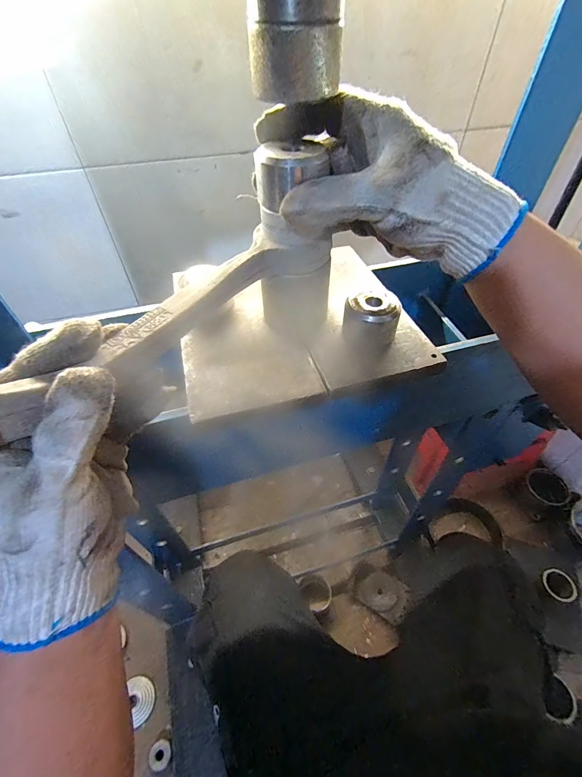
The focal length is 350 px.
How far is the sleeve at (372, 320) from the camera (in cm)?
28.1
